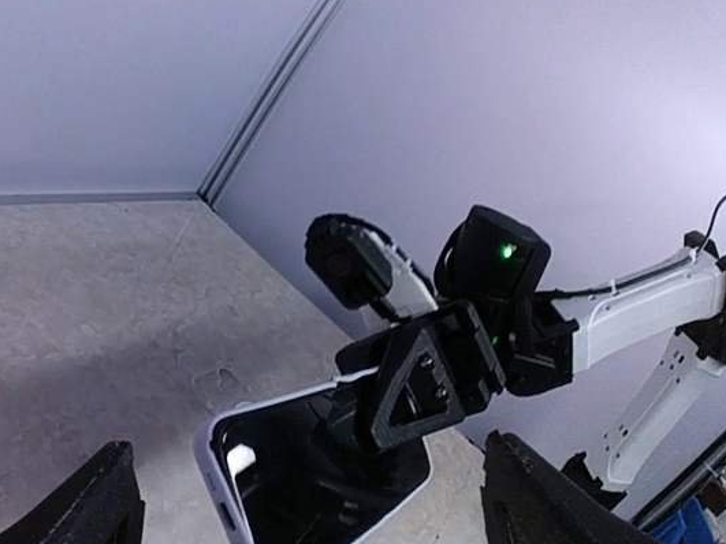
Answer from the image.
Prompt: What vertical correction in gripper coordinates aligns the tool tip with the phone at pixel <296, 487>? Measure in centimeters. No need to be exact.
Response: 8 cm down

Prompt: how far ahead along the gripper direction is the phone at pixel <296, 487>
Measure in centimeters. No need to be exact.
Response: 5 cm

